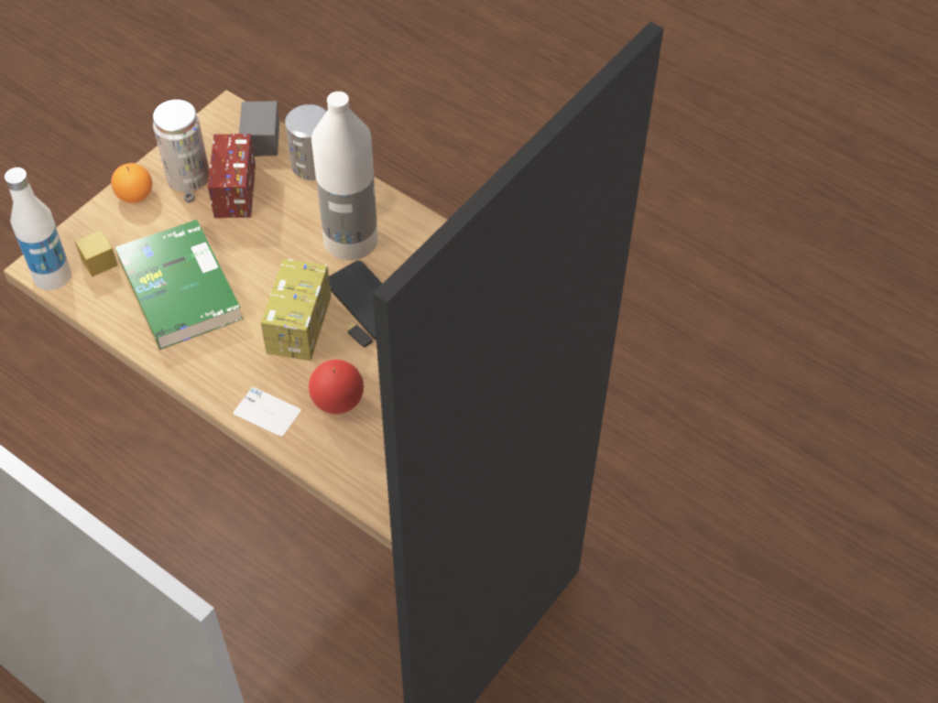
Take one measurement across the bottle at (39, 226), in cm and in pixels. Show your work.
Actual size ≈ 5.8 cm
Edges: (16, 235), (53, 221)
Size in the image = √((53 − 16)² + (235 − 221)²) = 40 px
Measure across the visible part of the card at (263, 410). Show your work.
Actual size ≈ 8.4 cm
Edges: (242, 400), (291, 423)
Size in the image = √((291 − 242)² + (423 − 400)²) = 54 px
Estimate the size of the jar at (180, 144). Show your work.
Actual size ≈ 15.5 cm
Edges: (170, 100), (192, 190)
Size in the image = √((192 − 170)² + (190 − 100)²) = 93 px
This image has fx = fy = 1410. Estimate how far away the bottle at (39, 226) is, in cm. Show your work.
Depth = focal length × actual size ÷ size in the image = 1410 × 5.8 ÷ 40 = 204.4 cm
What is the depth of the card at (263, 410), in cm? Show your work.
Depth = focal length × actual size ÷ size in the image = 1410 × 8.4 ÷ 54 = 219.3 cm
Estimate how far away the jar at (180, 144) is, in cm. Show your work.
Depth = focal length × actual size ÷ size in the image = 1410 × 15.5 ÷ 93 = 235.0 cm
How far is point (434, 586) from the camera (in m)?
2.13
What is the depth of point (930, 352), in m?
3.24
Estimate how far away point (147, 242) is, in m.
2.23
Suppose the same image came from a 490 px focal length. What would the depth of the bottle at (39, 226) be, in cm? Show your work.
Depth = focal length × actual size ÷ size in the image = 490 × 5.8 ÷ 40 = 71.0 cm
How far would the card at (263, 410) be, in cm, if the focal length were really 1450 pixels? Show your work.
Depth = focal length × actual size ÷ size in the image = 1450 × 8.4 ÷ 54 = 225.6 cm
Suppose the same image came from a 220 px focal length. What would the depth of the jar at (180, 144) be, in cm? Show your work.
Depth = focal length × actual size ÷ size in the image = 220 × 15.5 ÷ 93 = 36.7 cm
